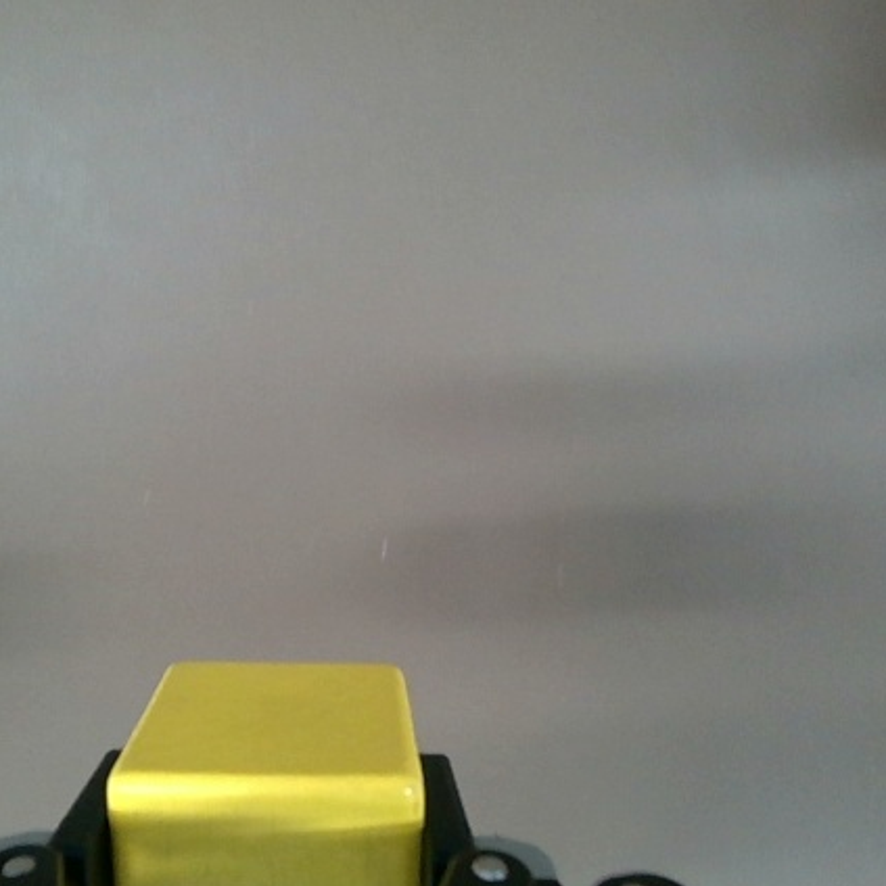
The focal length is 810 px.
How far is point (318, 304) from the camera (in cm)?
40.2
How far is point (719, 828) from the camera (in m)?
0.486
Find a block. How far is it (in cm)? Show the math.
Location: (268, 782)
Edges: (113, 832), (421, 832)
Apparent size = 421 - 113 = 308 px
True size ≈ 5.0 cm
Depth = focal length · true size / apparent size = 810 · 5.0 / 308 = 13.1 cm
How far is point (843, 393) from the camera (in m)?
0.413
